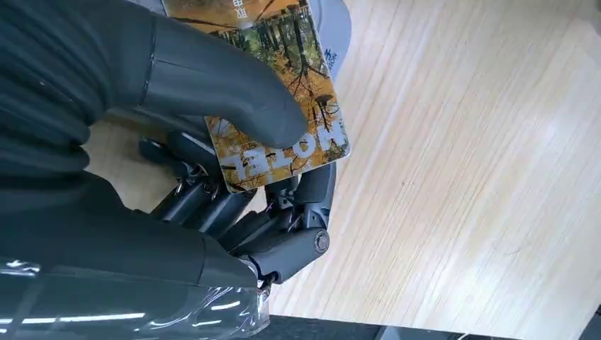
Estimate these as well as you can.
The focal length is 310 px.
(1) How far off is pixel <349, 108> from whoever took this picture, in inches?
Solution: Around 11.3 inches
